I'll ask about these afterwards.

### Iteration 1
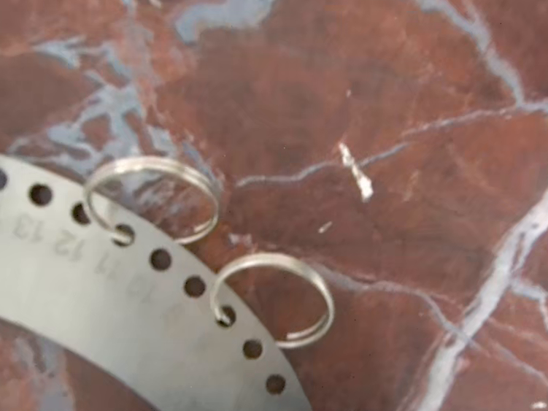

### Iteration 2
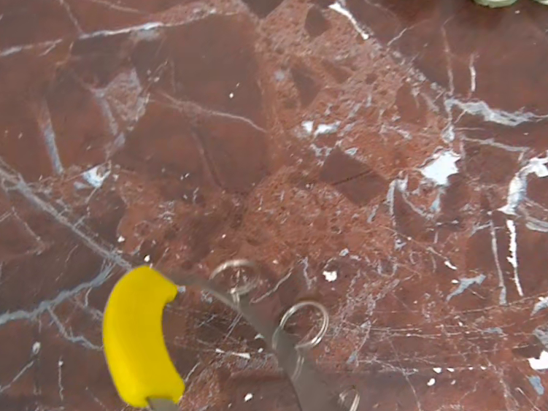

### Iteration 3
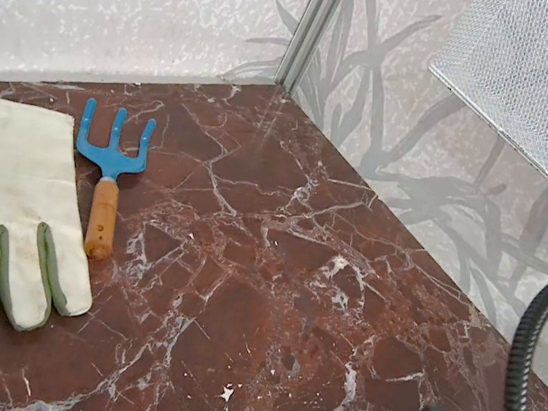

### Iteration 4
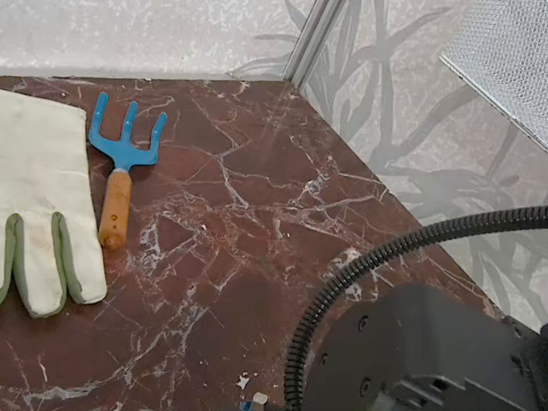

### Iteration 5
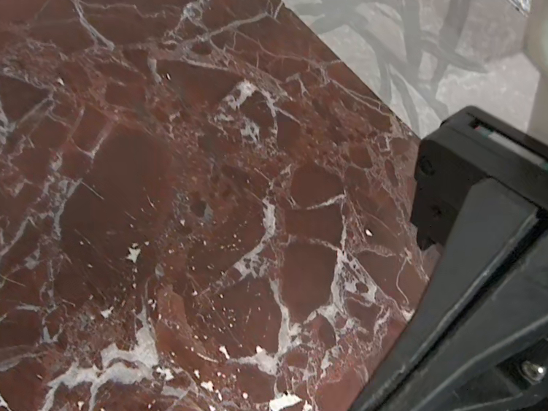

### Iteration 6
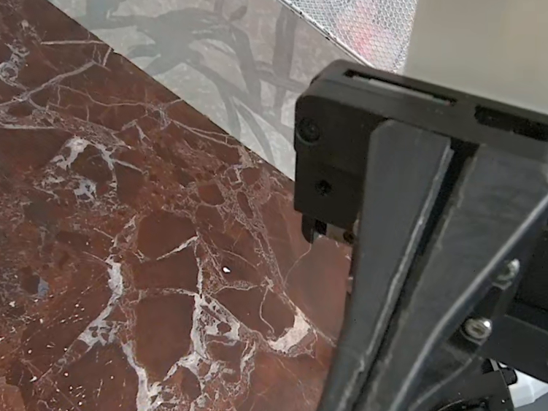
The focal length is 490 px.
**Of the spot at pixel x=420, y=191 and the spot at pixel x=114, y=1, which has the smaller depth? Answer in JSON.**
{"result": "spot at pixel x=420, y=191"}

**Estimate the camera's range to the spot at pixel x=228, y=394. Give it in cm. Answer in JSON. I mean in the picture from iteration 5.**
{"result_cm": 35.7}

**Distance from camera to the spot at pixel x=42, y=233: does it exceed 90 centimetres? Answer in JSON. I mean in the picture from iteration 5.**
{"result": false}

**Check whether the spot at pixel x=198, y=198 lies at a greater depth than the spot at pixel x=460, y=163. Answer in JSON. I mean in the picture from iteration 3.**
{"result": false}

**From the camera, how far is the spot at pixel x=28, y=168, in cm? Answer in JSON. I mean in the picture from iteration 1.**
{"result_cm": 9.5}

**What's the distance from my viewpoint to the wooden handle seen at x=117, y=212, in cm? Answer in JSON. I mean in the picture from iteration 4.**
{"result_cm": 45.0}

